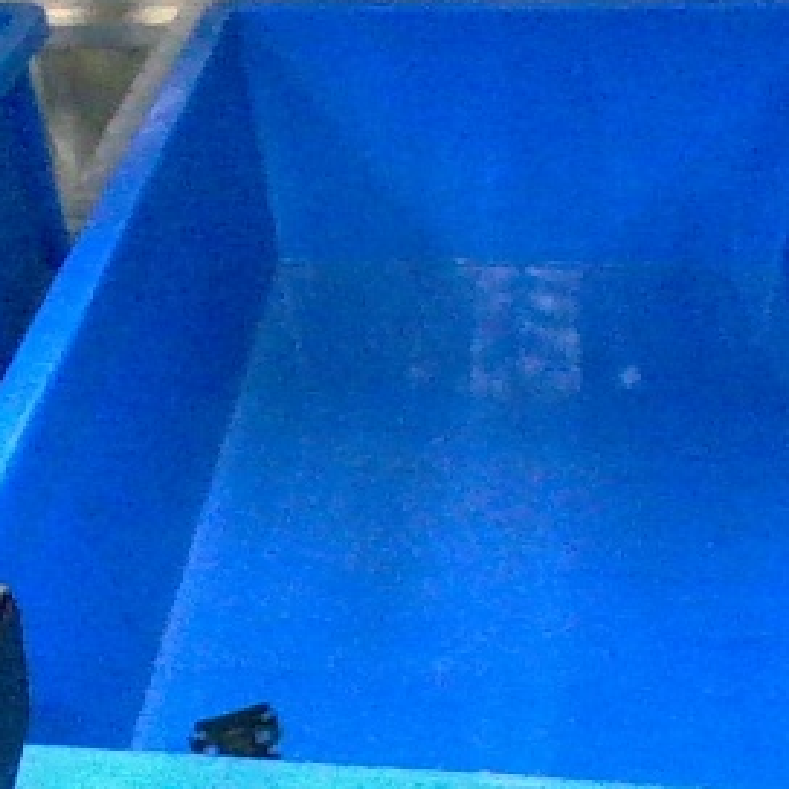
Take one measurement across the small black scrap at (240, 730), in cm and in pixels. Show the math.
Actual size ≈ 3.6 cm
Edges: (192, 730), (279, 730)
Size in pixels = 279 − 192 = 87 px
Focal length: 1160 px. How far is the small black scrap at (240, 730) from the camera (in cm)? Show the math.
Distance = focal length × actual size / size in pixels = 1160 × 3.6 / 87 = 48.0 cm
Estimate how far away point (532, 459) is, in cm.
61.2
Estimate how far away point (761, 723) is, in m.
0.48
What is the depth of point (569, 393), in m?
0.65
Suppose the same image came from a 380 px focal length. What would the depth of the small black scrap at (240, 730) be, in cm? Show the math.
Distance = focal length × actual size / size in pixels = 380 × 3.6 / 87 = 15.7 cm
